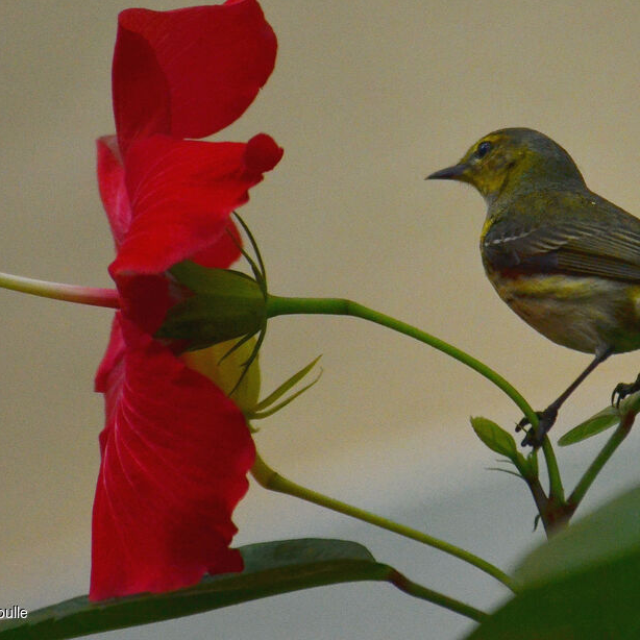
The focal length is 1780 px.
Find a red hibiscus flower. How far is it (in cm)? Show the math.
Location: (158, 232)
Edges: (154, 591), (193, 10)
Span in pixels = √((193 - 154)² + (591 - 10)²) = 582 px
True span ≈ 16.4 cm
Distance from the camera = focal length × true span / span in pixels = 1780 × 16.4 / 582 = 50.2 cm
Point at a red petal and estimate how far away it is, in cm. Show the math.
Location: (165, 474)
Edges: (161, 590), (169, 352)
Span in pixels = √((169 - 161)² + (590 - 352)²) = 238 px
True span ≈ 6.6 cm
Distance from the camera = focal length × true span / span in pixels = 1780 × 6.6 / 238 = 49.4 cm
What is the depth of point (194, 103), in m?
0.536
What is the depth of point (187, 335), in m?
0.508
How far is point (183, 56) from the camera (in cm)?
53.7
